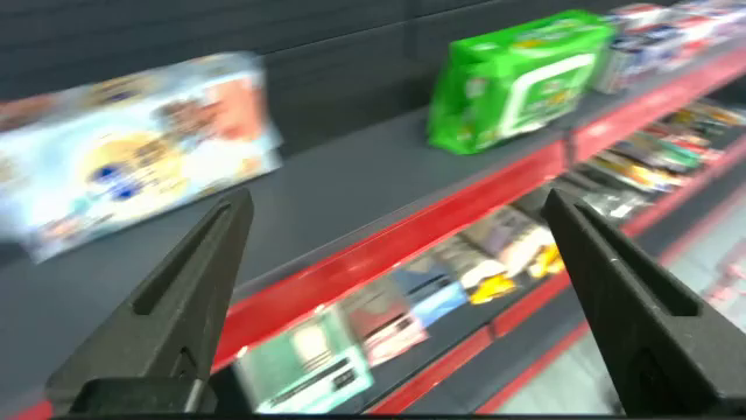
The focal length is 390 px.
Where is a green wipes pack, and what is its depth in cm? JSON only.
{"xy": [519, 69], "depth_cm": 36.0}
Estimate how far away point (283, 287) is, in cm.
31.8
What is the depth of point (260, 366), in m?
0.606
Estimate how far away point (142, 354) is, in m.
0.070
